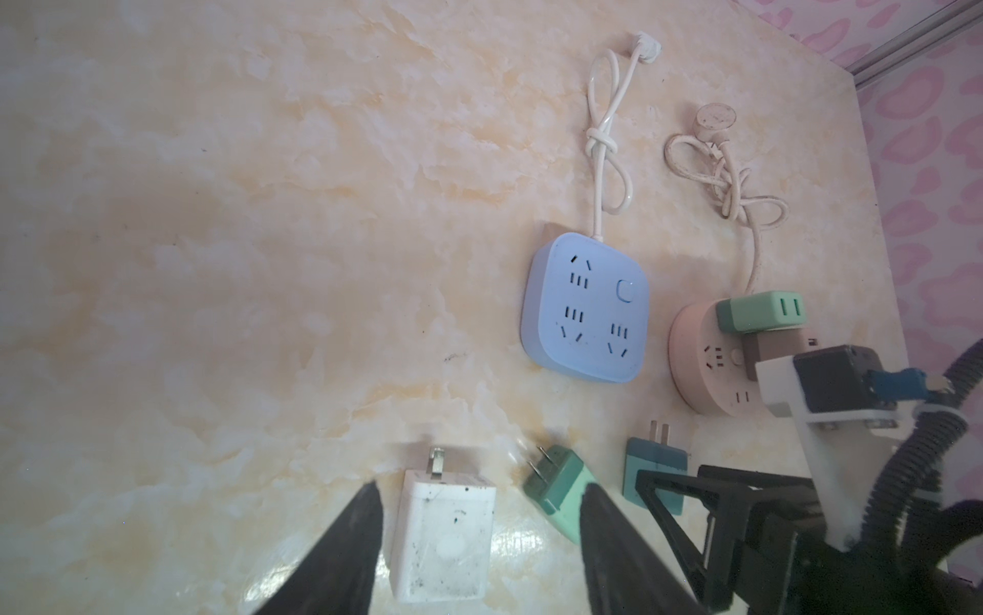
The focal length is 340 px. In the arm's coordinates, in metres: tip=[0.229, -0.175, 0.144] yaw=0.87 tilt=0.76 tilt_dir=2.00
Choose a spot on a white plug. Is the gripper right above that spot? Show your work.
White plug: at (442, 544)
Going straight down, the gripper lands at: (393, 437)
Error right in the picture ≈ 0.025 m
Error up in the picture ≈ -0.051 m
Picture right, in the arm's axes = (cos(yaw), sin(yaw)) = (cos(0.87), sin(0.87)) = (0.645, 0.764)
Picture up, in the arm's axes = (-sin(yaw), cos(yaw)) = (-0.764, 0.645)
Move = error right × picture right + error up × picture up = 0.025 × (0.645, 0.764) + (-0.051) × (-0.764, 0.645) = (0.055, -0.014) m
Goal = tip + move = (0.229, -0.175) + (0.055, -0.014) = (0.284, -0.189) m
Distance to move = √(0.055² + (-0.014)²) = 0.057 m
Lined up (within 0.02 m)? 0.057 ≥ 0.02, so no
